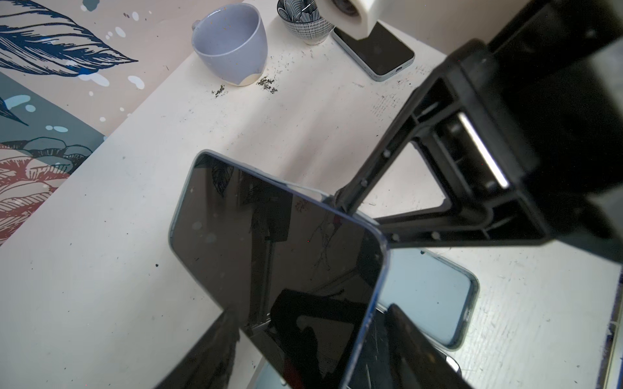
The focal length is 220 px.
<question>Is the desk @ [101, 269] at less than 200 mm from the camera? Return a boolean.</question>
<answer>False</answer>
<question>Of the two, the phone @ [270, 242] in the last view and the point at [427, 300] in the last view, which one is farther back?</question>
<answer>The point at [427, 300] in the last view</answer>
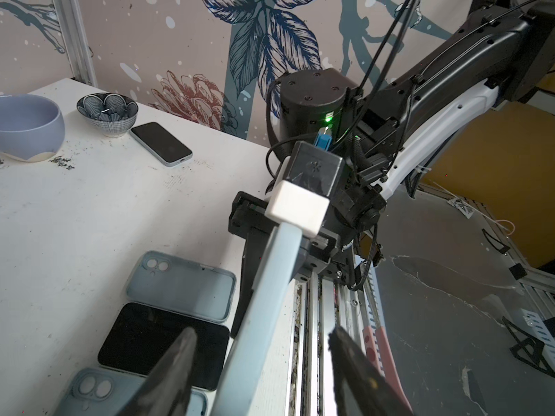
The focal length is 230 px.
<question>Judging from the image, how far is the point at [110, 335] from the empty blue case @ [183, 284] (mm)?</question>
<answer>Approximately 102 mm</answer>
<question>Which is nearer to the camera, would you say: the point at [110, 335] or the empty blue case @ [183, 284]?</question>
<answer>The point at [110, 335]</answer>
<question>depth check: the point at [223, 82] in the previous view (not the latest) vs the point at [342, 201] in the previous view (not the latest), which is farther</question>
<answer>The point at [223, 82] in the previous view (not the latest)</answer>
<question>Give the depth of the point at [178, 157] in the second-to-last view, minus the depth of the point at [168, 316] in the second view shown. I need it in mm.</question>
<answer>51 mm</answer>
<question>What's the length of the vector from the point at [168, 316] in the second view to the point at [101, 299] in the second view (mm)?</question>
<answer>Approximately 93 mm</answer>
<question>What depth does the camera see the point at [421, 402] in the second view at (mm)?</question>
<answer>Approximately 350 mm</answer>
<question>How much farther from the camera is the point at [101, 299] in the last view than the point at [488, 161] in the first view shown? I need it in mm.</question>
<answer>231 mm</answer>
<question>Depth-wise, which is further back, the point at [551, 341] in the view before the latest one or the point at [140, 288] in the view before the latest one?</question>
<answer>The point at [140, 288] in the view before the latest one</answer>
